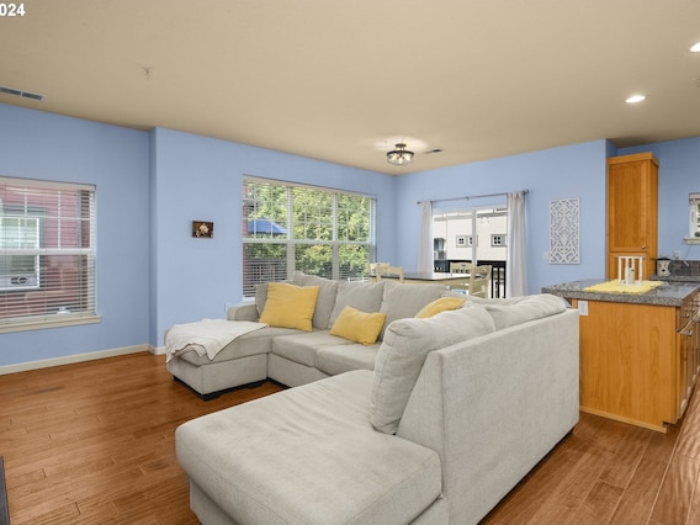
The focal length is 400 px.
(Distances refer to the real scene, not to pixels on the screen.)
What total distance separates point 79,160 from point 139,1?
111 inches

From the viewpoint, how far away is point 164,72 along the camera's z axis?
326 centimetres

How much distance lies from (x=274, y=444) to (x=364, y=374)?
3.01 ft

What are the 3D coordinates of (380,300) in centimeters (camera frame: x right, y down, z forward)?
(27, 33, 348)

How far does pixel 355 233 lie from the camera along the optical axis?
23.2ft

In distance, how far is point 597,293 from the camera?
2.74m

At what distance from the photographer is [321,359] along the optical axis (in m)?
2.99

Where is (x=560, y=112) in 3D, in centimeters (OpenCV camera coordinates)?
(219, -156, 405)

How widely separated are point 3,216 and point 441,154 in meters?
5.31

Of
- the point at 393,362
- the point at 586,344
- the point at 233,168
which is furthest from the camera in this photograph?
the point at 233,168

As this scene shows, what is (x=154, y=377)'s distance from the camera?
385 cm

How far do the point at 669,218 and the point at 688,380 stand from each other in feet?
10.3

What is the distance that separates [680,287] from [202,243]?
16.2ft

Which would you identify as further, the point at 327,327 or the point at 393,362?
the point at 327,327

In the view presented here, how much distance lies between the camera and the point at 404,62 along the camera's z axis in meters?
3.02

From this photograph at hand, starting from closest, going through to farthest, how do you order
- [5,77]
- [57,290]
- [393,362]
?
[393,362]
[5,77]
[57,290]

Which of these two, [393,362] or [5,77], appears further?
[5,77]

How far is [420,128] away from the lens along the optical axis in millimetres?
4641

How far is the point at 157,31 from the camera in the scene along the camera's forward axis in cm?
265

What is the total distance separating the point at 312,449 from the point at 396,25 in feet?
8.20

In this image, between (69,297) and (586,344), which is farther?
(69,297)

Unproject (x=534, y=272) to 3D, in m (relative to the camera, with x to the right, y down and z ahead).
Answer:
(2.72, 0.16, 5.73)

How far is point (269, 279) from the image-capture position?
5889 mm
